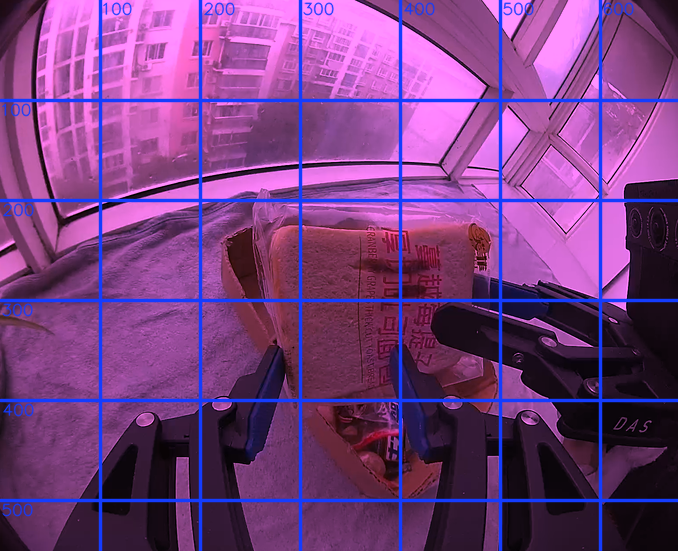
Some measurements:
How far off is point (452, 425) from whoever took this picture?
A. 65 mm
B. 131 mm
A
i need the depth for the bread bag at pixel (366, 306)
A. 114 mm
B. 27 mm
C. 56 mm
A
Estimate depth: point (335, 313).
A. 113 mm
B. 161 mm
A
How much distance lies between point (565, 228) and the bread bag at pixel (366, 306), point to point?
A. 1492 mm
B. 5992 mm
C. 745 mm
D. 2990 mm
A
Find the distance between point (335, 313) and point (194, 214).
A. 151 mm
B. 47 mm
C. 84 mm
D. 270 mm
D
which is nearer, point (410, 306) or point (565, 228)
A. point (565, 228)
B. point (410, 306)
B
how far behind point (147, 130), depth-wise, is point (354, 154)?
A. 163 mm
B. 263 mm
B
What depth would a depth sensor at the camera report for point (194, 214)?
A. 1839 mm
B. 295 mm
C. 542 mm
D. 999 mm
B
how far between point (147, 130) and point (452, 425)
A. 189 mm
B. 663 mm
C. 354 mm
C
